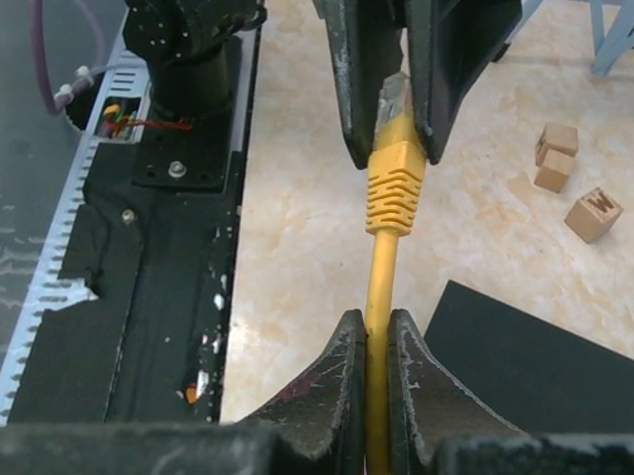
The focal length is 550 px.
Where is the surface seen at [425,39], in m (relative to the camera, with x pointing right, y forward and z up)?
(0.026, 0.129, 0.047)

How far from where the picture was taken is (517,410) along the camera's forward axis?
327mm

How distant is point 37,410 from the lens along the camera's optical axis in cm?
34.4

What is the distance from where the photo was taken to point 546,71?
0.572 m

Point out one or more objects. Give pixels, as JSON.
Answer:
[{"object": "thin yellow cable", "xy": [378, 265]}]

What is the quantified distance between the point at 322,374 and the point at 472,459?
0.225ft

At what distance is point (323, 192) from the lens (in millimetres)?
460

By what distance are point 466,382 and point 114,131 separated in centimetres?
35.2

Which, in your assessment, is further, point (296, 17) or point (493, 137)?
point (296, 17)

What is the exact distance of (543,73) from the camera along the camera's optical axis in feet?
1.871

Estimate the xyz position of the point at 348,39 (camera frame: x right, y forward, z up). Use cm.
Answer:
(0.8, 14.0, 5.0)

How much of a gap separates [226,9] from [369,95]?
293mm

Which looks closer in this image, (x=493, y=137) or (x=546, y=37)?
(x=493, y=137)

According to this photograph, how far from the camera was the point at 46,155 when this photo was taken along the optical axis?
0.467 m

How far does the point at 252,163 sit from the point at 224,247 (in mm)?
89

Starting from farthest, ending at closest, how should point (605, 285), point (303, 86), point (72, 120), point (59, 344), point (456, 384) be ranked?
1. point (303, 86)
2. point (72, 120)
3. point (605, 285)
4. point (59, 344)
5. point (456, 384)

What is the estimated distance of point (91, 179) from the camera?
0.452 m

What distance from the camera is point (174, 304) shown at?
39.4 cm
